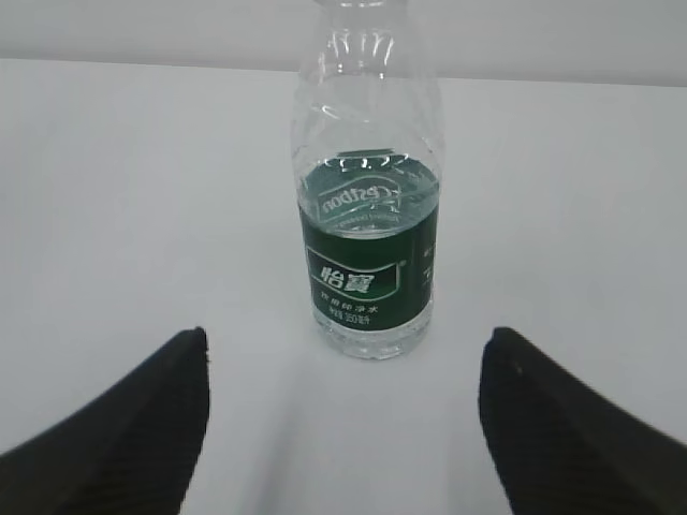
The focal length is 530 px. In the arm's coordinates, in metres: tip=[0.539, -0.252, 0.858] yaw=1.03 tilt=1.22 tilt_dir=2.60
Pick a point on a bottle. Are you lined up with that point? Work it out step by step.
Bottle: at (365, 225)
Where the gripper would land, going straight down: (338, 508)
Offset right in the picture ≈ 0.010 m
Offset up in the picture ≈ 0.069 m
Picture right, in the arm's axes = (cos(yaw), sin(yaw)) = (cos(1.03), sin(1.03)) = (0.515, 0.857)
Picture up, in the arm's axes = (-sin(yaw), cos(yaw)) = (-0.857, 0.515)
Move = offset right × picture right + offset up × picture up = 0.010 × (0.515, 0.857) + 0.069 × (-0.857, 0.515) = (-0.054, 0.044) m
Target = tip + move = (0.539, -0.252) + (-0.054, 0.044) = (0.485, -0.208) m
Length of the move = √((-0.054)² + 0.044²) = 0.070 m
Lined up (within 0.02 m)? 0.070 ≥ 0.02, so no
